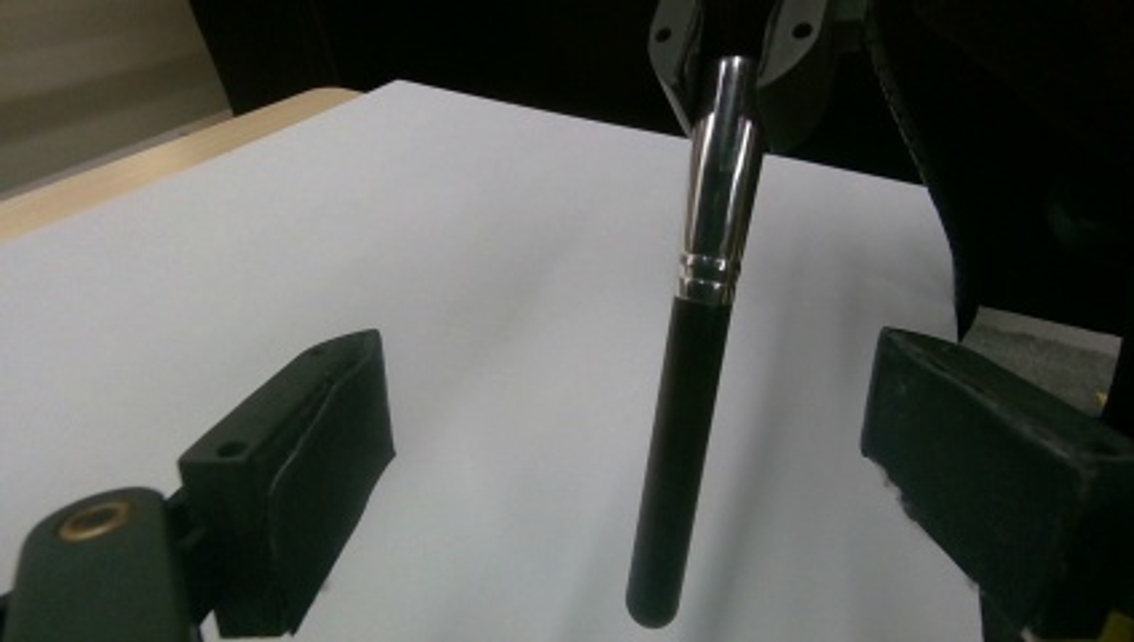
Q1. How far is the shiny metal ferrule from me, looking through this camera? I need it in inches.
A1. 4.0 in

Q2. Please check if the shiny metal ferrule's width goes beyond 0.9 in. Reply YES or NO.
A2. NO

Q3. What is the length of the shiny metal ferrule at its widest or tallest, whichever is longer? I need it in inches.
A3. 1.8 in

